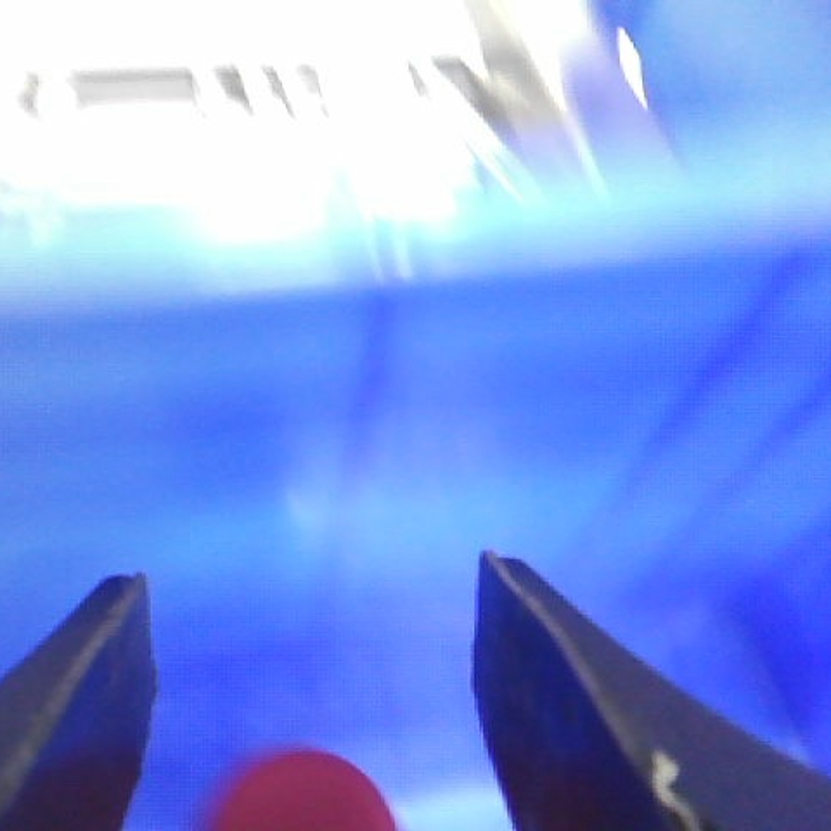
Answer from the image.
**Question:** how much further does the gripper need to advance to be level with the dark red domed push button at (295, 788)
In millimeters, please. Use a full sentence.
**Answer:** Looking down the gripper's axis, the fingertips are behind the dark red domed push button at (295, 788) by 29 mm.

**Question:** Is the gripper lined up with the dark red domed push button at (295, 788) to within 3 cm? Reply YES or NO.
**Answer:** NO.

